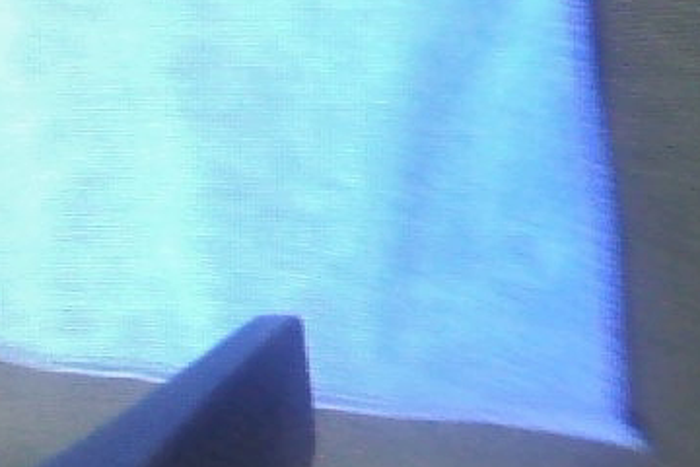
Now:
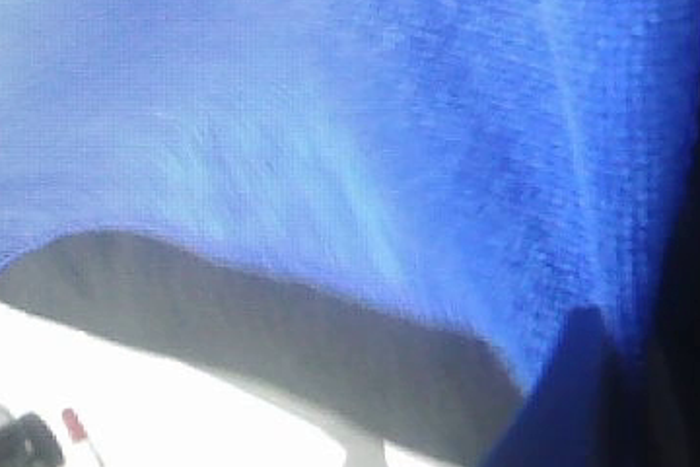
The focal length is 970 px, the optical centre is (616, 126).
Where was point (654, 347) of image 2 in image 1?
on the gripper
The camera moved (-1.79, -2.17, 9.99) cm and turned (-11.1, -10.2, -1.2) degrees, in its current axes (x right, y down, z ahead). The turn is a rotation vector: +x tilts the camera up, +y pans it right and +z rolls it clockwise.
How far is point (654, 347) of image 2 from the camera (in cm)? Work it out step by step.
Same point in image 1: it moves with the camera, so can't triangulate
Depth ~ 10.2 cm
